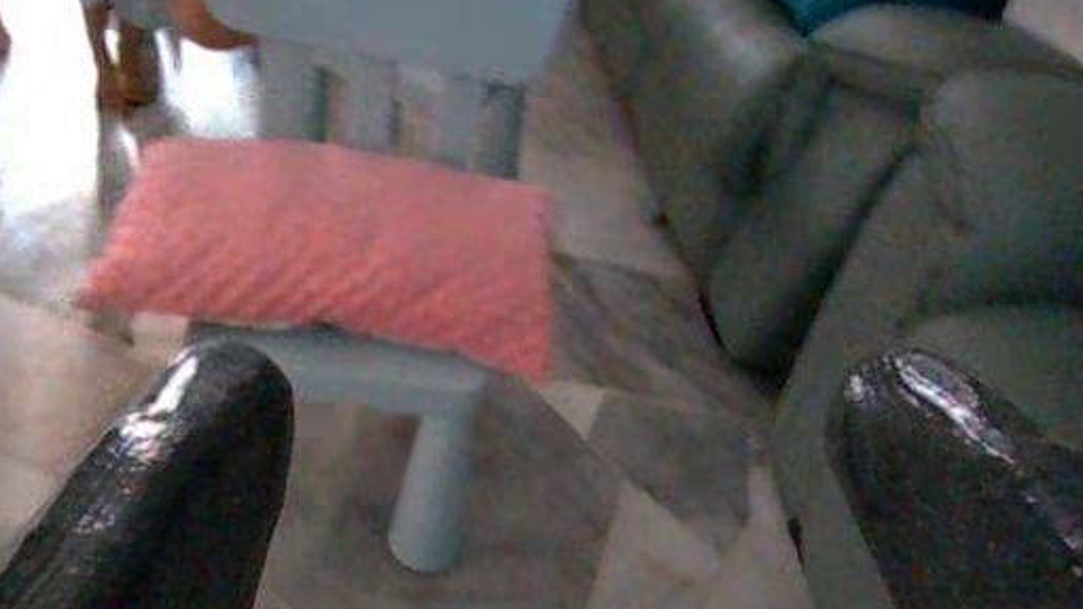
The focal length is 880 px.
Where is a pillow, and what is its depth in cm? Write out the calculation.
Location: (399, 249)
Edges: (118, 212), (547, 279)
Size in the image = √((547 - 118)² + (279 - 212)²) = 434 px
Physical size ≈ 38.4 cm
Distance from the camera = focal length · physical size / size in the image = 880 · 38.4 / 434 = 77.9 cm
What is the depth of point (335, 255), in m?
0.753
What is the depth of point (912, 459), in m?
0.088
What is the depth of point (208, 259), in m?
0.732
